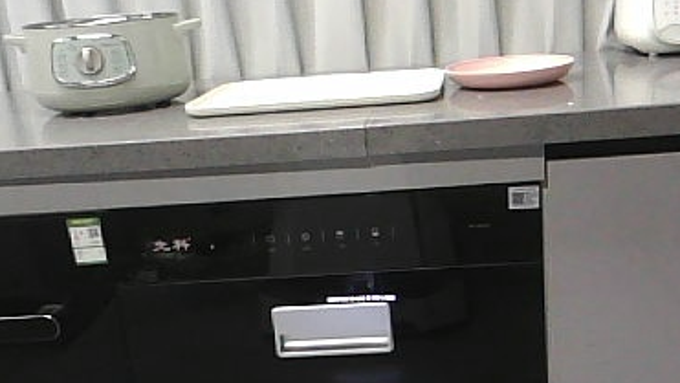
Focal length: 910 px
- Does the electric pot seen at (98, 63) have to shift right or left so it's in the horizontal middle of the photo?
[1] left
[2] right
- 2
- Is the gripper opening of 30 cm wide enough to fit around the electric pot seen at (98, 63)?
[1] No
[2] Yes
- 2
